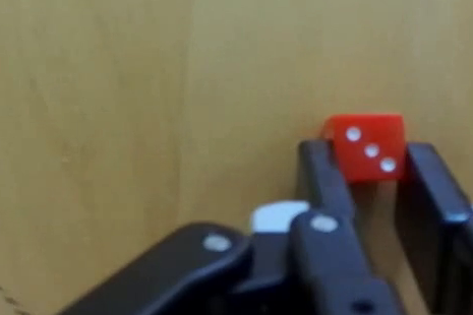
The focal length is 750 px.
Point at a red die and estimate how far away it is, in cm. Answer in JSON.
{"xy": [368, 145], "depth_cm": 16.7}
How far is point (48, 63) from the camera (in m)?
0.176
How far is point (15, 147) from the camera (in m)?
0.175
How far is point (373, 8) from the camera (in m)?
0.181
